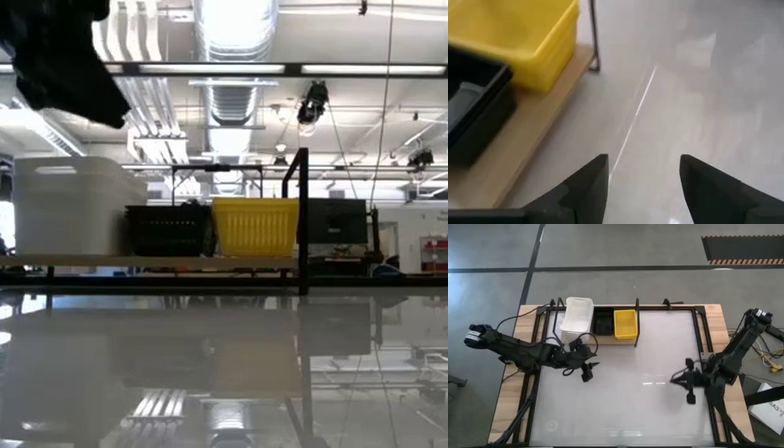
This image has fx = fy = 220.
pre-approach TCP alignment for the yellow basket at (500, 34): left 20.8cm; up 7.2cm
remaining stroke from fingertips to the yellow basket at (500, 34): 27.7cm
